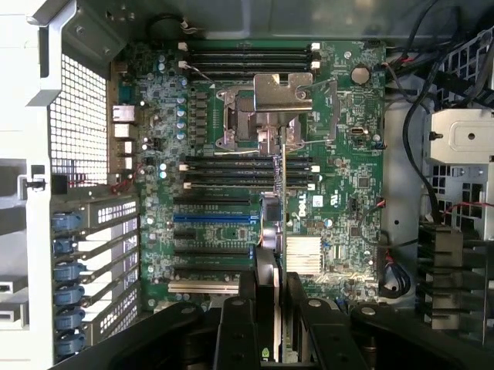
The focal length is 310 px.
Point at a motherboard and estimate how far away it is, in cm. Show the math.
Location: (218, 140)
Edge pixels: (137, 175), (382, 175)
Size in pixels = 382 - 137 = 245 px
Actual size ≈ 28.5 cm
Depth = focal length × actual size / size in pixels = 310 × 28.5 / 245 = 36.1 cm
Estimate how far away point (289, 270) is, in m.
0.355
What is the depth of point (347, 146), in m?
0.348
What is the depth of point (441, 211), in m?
0.331
